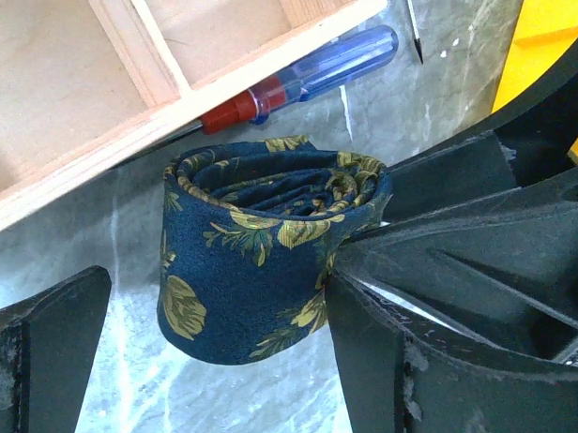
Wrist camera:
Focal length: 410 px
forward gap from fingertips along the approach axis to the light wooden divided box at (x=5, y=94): 1.8 inches
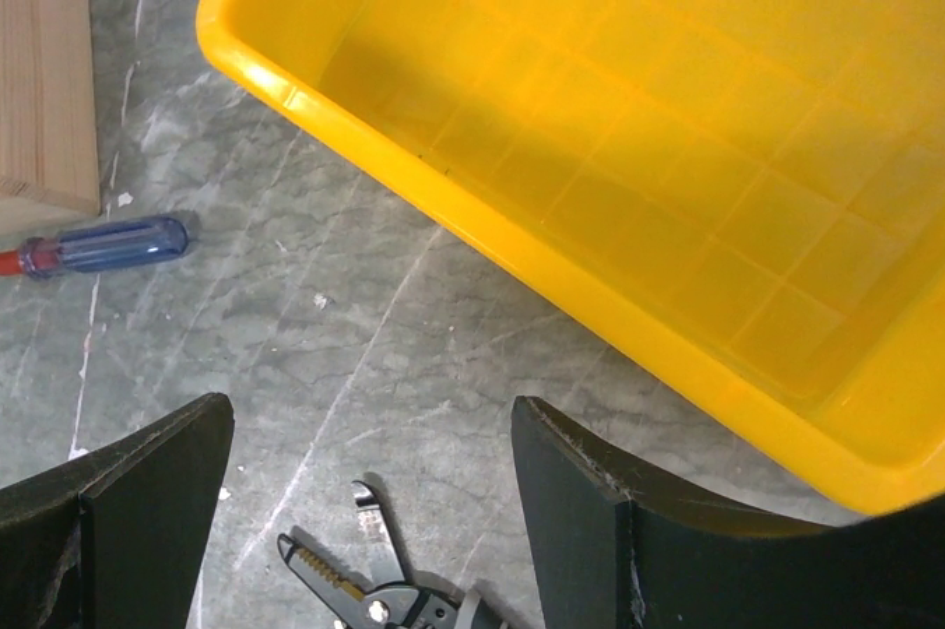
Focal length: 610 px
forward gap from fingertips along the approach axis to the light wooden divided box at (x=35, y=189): 4.9 inches
